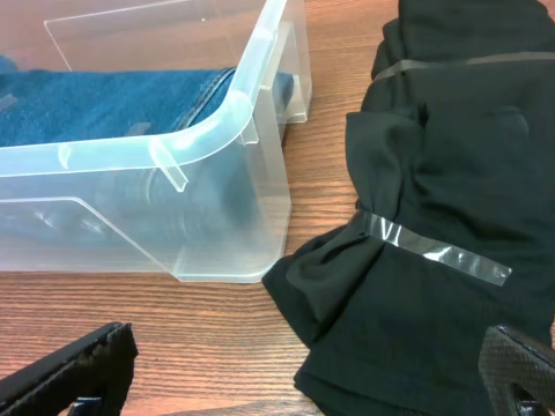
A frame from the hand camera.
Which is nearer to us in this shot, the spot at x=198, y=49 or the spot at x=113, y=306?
The spot at x=113, y=306
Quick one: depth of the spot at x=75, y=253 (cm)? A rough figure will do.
Approximately 26 cm
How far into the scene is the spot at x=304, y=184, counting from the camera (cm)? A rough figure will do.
Approximately 30 cm
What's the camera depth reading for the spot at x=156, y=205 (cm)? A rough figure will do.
Approximately 18 cm
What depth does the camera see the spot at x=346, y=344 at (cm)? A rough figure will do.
Approximately 19 cm
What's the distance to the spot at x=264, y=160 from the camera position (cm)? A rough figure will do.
Approximately 21 cm
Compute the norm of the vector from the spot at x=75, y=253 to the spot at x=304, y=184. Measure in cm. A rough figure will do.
Approximately 17 cm
